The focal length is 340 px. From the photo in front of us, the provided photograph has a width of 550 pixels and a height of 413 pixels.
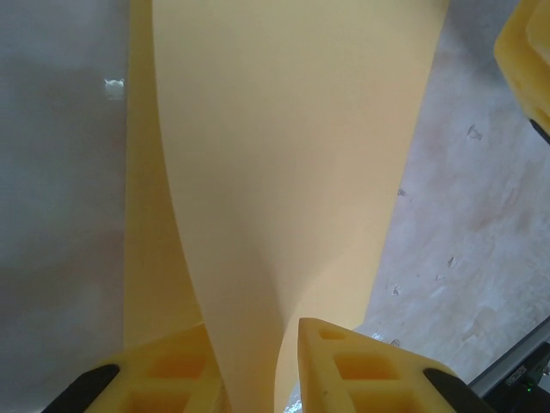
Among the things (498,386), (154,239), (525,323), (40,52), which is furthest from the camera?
(498,386)

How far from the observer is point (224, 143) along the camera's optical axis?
3.22 inches

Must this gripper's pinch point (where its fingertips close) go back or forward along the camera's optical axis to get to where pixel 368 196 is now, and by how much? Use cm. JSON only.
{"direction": "forward", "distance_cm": 2.9}

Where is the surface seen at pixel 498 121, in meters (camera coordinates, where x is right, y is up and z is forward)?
(0.109, 0.042, 0.159)

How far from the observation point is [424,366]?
0.064 metres

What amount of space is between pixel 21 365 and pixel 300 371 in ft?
0.217

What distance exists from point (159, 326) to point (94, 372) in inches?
1.19

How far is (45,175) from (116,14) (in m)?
0.034

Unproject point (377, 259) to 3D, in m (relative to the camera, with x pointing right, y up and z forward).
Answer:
(0.045, -0.021, 0.140)

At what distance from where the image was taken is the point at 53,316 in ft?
0.248

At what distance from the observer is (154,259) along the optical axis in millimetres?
83

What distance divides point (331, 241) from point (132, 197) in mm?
69

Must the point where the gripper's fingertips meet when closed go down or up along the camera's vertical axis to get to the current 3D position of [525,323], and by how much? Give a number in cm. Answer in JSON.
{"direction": "down", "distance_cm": 7.6}

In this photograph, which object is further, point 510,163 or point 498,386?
point 498,386

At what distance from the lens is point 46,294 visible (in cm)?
7.3

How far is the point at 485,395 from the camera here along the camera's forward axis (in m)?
0.335

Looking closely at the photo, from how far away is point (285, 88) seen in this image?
88 millimetres

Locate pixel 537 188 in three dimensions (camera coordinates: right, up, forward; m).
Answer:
(0.174, 0.014, 0.217)

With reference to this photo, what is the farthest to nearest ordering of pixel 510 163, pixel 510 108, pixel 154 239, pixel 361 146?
1. pixel 510 163
2. pixel 510 108
3. pixel 361 146
4. pixel 154 239

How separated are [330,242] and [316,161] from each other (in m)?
0.032

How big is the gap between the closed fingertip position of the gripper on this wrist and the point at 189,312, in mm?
24

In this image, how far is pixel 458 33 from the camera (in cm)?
12.0

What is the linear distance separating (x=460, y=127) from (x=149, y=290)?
0.135 meters

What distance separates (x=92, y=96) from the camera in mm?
66

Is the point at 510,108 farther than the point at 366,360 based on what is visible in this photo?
Yes

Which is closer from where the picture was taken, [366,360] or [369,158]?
[366,360]

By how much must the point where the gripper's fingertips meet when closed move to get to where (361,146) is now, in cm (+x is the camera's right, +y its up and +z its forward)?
(3.0, 5.5, 1.8)
